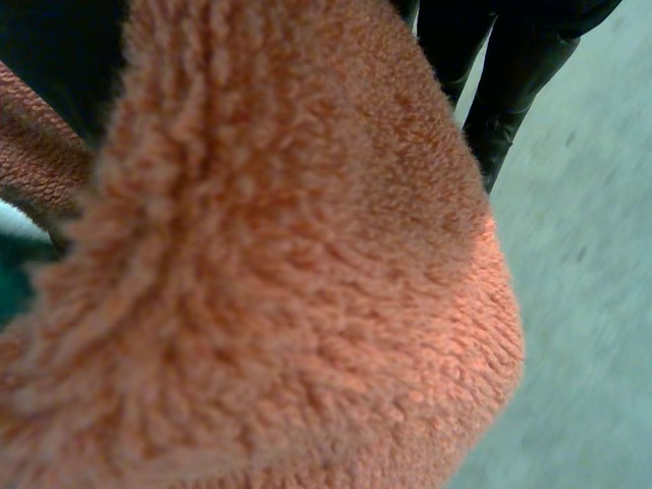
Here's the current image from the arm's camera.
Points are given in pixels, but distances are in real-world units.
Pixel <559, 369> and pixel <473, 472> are 154mm apart.
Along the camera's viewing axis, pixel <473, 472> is 457mm out.
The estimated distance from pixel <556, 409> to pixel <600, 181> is 261mm.
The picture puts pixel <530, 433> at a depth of 449mm.
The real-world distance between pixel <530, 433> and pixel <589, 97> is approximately 391mm.
